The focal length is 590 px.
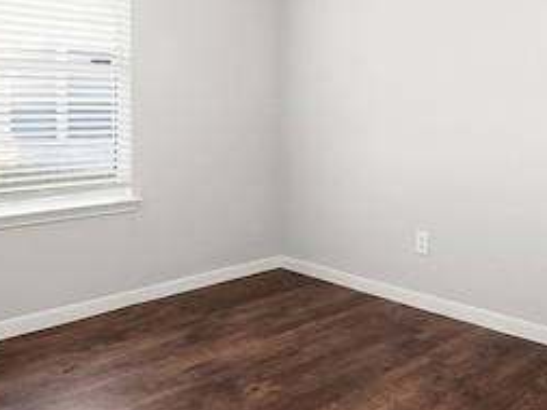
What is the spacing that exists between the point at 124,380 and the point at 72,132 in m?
1.37

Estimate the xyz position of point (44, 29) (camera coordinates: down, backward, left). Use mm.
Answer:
(-943, -3006, 1209)

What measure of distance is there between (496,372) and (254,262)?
1.89 m

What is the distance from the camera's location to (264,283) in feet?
13.0

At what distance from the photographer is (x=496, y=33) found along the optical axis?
2.93 metres

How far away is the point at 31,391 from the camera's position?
2.53 metres

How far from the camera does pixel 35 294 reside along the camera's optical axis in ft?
10.4

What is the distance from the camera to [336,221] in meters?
3.94

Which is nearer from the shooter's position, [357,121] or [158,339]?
[158,339]

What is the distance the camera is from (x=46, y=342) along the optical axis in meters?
3.03

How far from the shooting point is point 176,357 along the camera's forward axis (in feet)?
9.32

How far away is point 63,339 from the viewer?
3.05 metres

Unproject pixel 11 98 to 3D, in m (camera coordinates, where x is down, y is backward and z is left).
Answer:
(-0.56, -2.96, 1.33)

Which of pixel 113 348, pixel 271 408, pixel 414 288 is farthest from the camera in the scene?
pixel 414 288

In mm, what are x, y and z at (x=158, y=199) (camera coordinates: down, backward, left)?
(-60, -3604, 690)

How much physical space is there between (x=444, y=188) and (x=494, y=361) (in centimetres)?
94

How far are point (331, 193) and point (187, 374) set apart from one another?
168 centimetres

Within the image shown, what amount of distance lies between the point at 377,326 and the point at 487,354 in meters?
0.57

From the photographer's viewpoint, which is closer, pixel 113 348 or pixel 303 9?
pixel 113 348

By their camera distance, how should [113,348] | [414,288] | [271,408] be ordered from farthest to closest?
[414,288], [113,348], [271,408]

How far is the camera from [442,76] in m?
3.20

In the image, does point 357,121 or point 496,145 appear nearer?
point 496,145

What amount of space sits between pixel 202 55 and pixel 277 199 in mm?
1201
